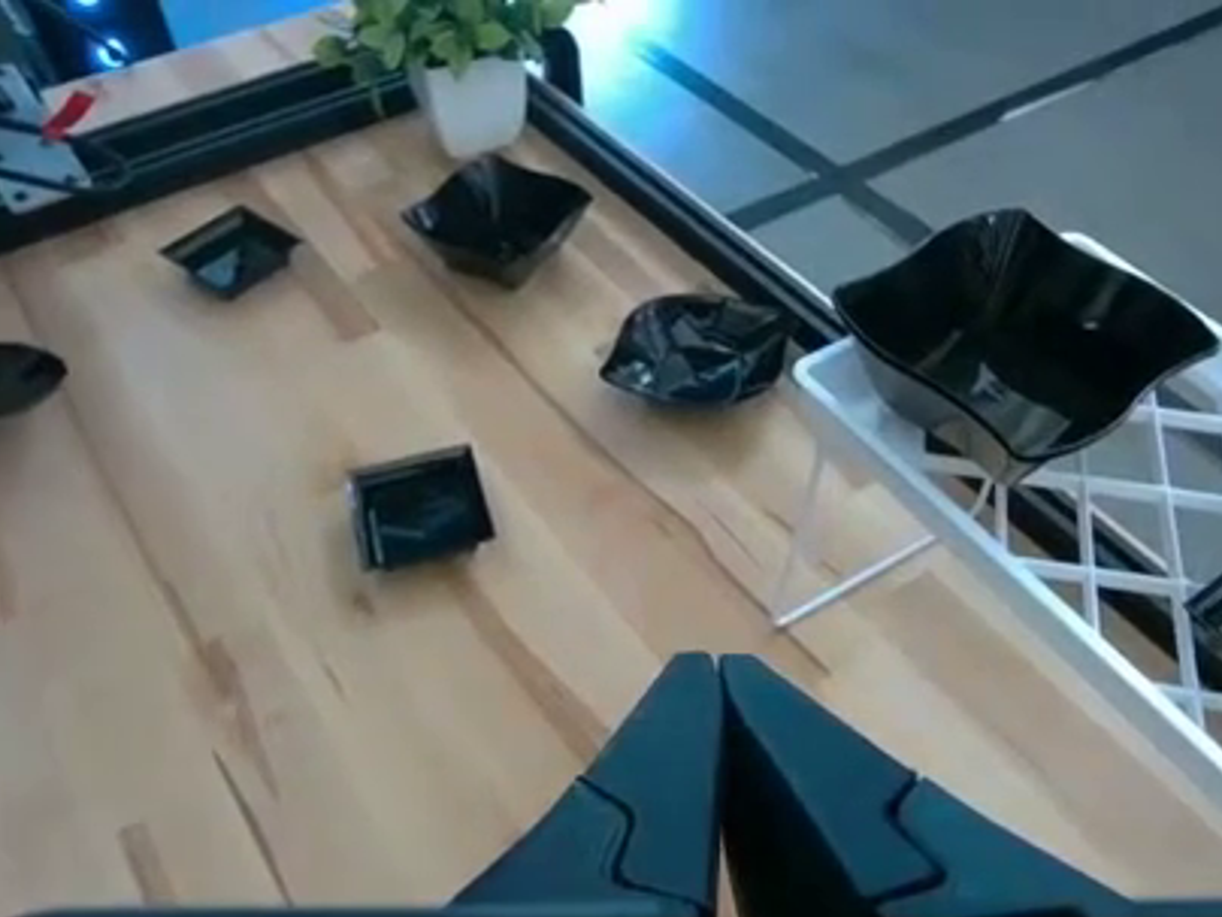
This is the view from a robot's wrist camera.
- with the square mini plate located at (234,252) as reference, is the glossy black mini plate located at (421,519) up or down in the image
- Down
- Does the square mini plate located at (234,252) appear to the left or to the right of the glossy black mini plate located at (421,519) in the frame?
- Left
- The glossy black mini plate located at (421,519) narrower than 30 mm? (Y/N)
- N
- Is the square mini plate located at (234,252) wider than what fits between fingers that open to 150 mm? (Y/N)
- N
